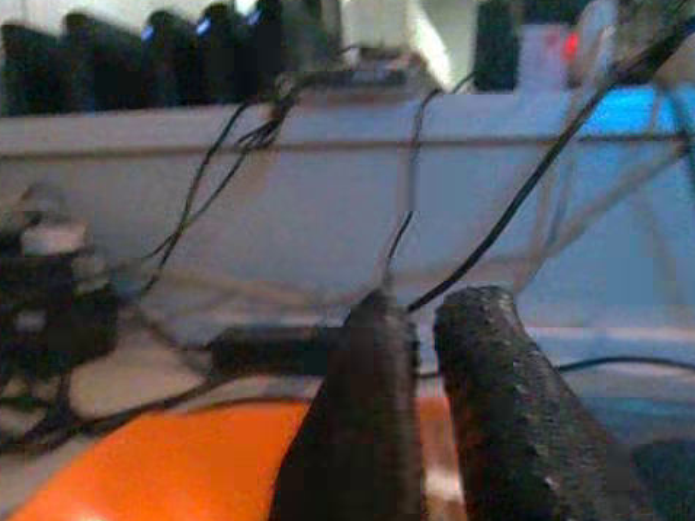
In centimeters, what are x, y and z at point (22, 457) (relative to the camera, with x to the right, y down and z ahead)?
(-18.1, 11.0, 33.0)

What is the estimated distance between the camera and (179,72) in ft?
1.82

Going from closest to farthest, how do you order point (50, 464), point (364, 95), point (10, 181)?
point (50, 464)
point (364, 95)
point (10, 181)

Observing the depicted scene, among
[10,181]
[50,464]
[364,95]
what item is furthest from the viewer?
[10,181]

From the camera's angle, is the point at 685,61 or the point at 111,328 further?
the point at 111,328

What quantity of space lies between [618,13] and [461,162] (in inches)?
6.61

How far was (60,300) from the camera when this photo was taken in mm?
470

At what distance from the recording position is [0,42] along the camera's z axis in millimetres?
587

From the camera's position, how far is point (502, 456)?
0.06 metres

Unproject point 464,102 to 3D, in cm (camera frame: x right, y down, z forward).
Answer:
(8.8, -11.7, 43.5)

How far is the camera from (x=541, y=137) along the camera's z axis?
423mm

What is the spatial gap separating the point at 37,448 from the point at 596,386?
361 millimetres

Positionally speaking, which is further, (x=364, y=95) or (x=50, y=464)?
(x=364, y=95)

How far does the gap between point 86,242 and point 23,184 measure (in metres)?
0.09

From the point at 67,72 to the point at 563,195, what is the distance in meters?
0.48

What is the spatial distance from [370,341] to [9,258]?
0.49 metres

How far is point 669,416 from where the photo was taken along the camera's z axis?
37.8cm

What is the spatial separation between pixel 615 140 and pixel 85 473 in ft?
1.28

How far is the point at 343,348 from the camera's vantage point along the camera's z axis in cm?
8.4

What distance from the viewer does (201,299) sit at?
529 millimetres

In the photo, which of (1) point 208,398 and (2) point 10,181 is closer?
(1) point 208,398

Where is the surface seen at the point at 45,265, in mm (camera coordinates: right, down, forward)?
(-240, 5, 476)

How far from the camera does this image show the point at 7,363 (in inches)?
17.07
